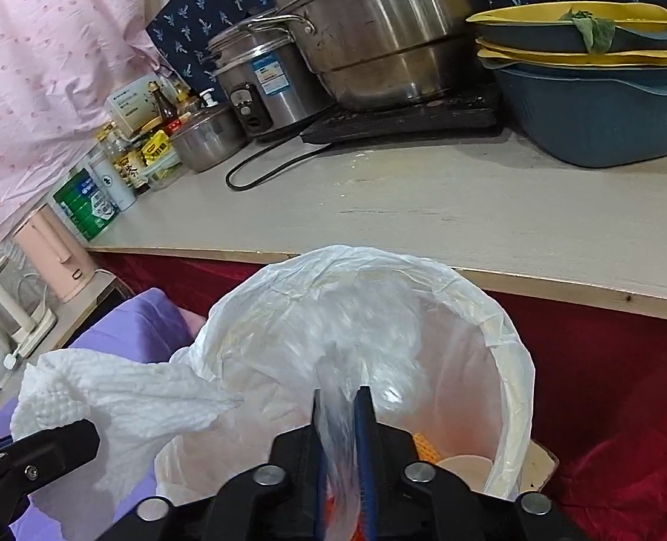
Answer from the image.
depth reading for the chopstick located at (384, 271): Chopstick not visible
lined bin pixel: (511, 387)
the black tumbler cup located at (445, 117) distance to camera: Not visible
